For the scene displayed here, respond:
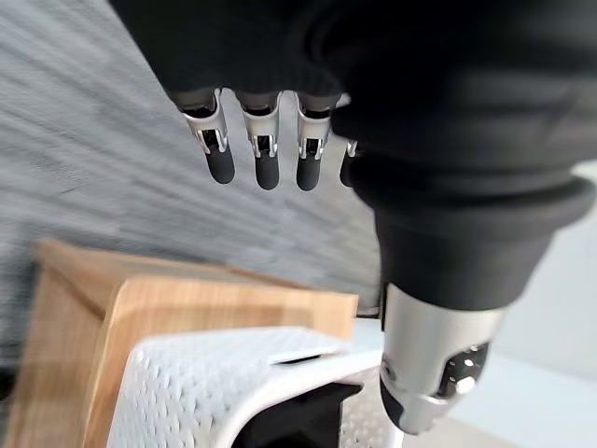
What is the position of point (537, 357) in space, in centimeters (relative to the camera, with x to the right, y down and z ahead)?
(91.9, 46.1, 113.2)

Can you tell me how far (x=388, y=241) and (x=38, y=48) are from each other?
66.8cm

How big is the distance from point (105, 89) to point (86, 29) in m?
0.097

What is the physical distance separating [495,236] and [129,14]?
9.2cm

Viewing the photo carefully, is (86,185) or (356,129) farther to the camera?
(86,185)

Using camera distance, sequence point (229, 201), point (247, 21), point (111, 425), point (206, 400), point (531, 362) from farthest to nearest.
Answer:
1. point (531, 362)
2. point (229, 201)
3. point (111, 425)
4. point (206, 400)
5. point (247, 21)

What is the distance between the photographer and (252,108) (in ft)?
0.455

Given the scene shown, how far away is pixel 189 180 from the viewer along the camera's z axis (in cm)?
69.1

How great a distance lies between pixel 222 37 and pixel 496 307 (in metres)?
0.089

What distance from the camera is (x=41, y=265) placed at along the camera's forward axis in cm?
49.7

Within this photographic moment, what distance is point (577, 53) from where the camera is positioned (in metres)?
0.042

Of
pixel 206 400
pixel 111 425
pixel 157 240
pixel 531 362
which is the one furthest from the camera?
pixel 531 362

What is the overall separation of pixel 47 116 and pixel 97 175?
0.115m

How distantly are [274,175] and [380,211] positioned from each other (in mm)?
130

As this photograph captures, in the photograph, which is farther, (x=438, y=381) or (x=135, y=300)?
(x=135, y=300)

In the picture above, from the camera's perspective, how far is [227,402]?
0.166 m

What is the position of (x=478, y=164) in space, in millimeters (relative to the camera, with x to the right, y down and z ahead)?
(33, -14, 55)

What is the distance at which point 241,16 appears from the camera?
6.0 cm

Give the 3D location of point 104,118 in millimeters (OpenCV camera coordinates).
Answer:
(-372, -228, 544)

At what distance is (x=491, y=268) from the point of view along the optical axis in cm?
6.4

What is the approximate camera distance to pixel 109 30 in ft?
1.750

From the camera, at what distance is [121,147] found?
57.3 centimetres

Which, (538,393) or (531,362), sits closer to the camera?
(538,393)
